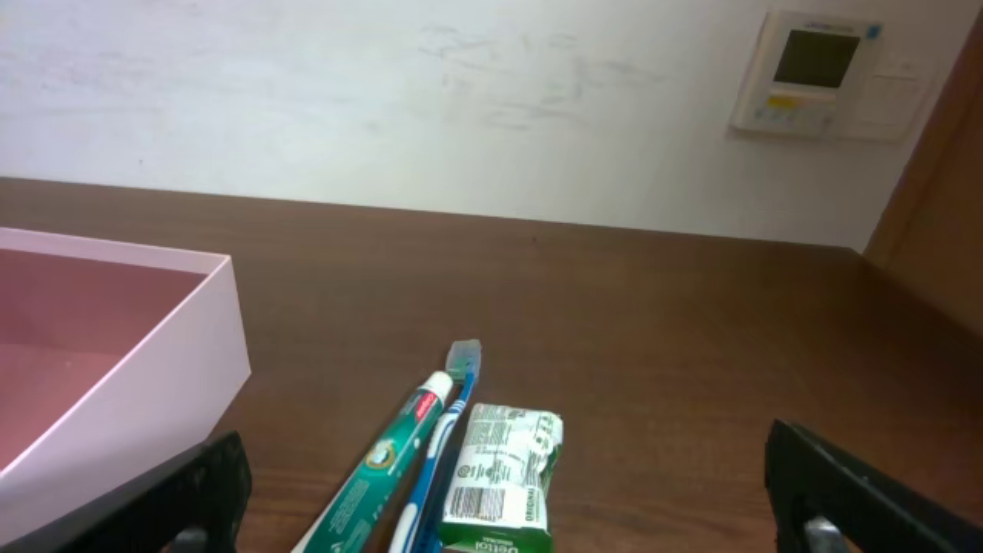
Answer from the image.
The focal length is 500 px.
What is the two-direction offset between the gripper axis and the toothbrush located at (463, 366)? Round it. The alignment correction needed for the toothbrush located at (463, 366) in the end effector's frame is 2 cm to the left and 14 cm down.
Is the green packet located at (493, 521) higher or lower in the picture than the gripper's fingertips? In the picture, the green packet located at (493, 521) appears lower than the gripper's fingertips.
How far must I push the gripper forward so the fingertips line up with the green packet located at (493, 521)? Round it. Projected onto the approach axis, the distance from the fingertips to the green packet located at (493, 521) comes to 9 cm.
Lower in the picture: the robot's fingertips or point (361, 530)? In the picture, point (361, 530) appears lower than the robot's fingertips.
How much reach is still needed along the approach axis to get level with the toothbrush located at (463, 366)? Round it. Ignoring sideways offset, the toothbrush located at (463, 366) is ahead of the fingertips along the approach axis by 22 cm.
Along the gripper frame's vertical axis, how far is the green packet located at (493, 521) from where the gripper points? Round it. In the gripper's own frame, the vertical correction needed to align with the green packet located at (493, 521) is 13 cm down.
